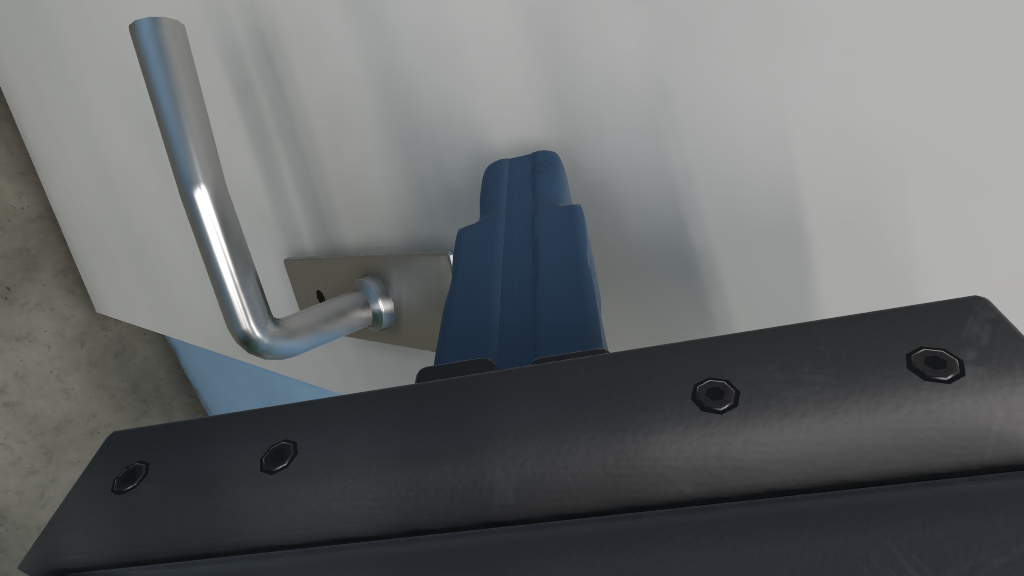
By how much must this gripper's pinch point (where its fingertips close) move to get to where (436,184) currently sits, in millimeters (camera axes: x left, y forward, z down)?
(31, 47, -10)

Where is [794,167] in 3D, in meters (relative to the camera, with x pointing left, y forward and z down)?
(-0.057, 0.114, -0.024)

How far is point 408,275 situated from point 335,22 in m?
0.097

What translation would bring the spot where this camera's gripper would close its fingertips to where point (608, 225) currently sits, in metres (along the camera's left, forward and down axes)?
(-0.021, 0.001, 0.010)

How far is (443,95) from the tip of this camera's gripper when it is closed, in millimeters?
52

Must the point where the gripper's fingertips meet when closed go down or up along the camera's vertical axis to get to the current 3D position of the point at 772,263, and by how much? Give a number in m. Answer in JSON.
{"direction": "down", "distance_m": 0.021}

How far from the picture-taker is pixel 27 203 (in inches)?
36.99

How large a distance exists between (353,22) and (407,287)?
9.8 centimetres

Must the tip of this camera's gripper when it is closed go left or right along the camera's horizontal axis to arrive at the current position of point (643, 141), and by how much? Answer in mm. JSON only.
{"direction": "right", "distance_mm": 27}

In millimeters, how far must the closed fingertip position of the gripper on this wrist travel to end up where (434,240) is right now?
68

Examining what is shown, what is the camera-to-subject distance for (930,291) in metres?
0.104

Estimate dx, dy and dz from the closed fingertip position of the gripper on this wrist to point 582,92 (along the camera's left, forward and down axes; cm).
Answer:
(-1.3, -0.7, -2.3)

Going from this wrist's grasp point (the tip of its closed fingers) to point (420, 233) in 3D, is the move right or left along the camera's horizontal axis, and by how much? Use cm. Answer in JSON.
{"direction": "left", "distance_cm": 3.9}

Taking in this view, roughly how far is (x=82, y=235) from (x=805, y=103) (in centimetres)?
97.9

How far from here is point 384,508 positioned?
0.191ft

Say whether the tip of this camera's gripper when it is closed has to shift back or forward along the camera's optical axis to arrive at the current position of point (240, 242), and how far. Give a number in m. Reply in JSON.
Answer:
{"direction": "forward", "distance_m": 0.047}

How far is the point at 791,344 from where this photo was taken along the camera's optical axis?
0.061 m

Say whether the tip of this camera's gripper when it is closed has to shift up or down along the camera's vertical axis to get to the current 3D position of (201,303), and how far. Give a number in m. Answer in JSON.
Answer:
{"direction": "down", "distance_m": 0.039}

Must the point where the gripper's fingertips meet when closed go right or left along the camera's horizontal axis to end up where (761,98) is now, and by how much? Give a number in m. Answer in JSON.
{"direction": "right", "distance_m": 0.046}

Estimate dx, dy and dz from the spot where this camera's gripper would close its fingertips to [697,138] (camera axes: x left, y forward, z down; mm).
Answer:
(-37, -25, -7)
